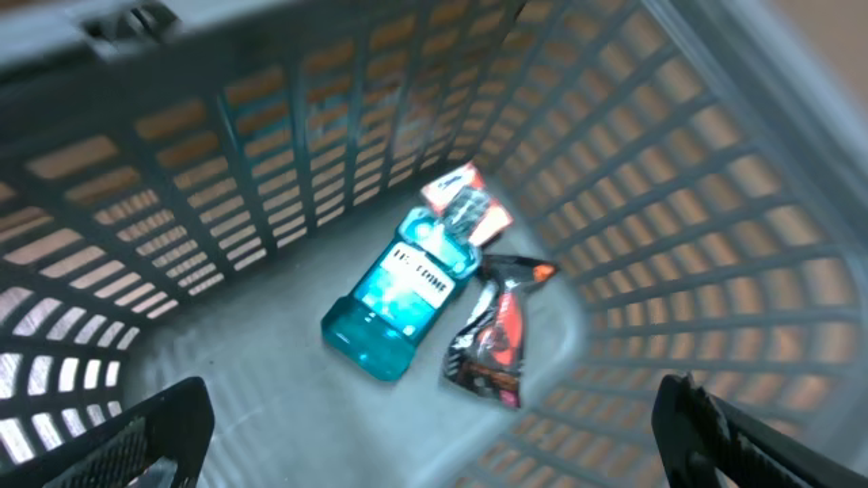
how far is the teal Listerine mouthwash bottle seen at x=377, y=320 in front of gripper along the direction its pointing 209 mm
Compute the lateral displacement of the teal Listerine mouthwash bottle from the center of the fingertips. 44 mm left
